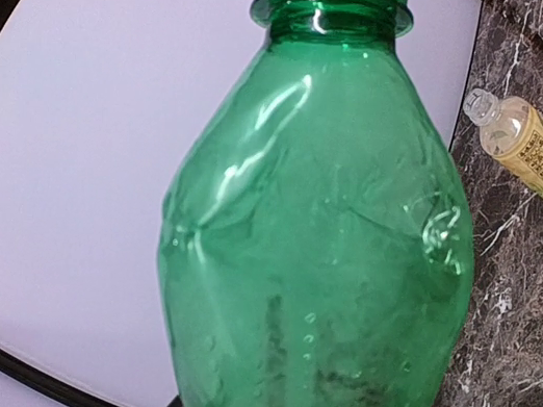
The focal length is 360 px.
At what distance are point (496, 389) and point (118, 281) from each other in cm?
58.4

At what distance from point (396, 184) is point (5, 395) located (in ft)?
2.324

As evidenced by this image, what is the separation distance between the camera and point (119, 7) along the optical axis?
0.577m

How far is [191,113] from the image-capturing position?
23.37 inches

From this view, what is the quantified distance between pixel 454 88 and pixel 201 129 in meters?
0.537

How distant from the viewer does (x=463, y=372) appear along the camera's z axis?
0.381m

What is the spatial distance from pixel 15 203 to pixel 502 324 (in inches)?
30.82

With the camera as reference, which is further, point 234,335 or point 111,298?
point 111,298

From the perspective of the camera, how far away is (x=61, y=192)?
549mm

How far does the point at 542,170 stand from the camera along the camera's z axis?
0.843ft

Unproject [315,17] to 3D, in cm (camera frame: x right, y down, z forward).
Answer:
(0.7, -3.1, 5.4)

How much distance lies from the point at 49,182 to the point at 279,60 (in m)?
0.628

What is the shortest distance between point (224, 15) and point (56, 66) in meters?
0.331

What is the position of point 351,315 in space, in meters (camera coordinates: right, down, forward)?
(0.011, 0.016, 0.047)

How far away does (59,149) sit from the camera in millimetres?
551

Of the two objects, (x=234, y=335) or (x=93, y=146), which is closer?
(x=234, y=335)

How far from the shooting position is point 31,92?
54.4 centimetres

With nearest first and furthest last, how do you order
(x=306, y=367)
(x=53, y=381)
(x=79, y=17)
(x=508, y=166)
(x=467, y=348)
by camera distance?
(x=306, y=367), (x=508, y=166), (x=467, y=348), (x=53, y=381), (x=79, y=17)

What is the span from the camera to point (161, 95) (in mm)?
586

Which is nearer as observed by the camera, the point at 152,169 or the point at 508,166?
the point at 508,166

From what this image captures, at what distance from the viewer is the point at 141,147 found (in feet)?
1.893

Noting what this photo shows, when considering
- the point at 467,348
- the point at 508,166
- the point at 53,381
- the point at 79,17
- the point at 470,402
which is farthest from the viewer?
the point at 79,17

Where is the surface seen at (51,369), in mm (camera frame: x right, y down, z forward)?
(-413, 301, 528)
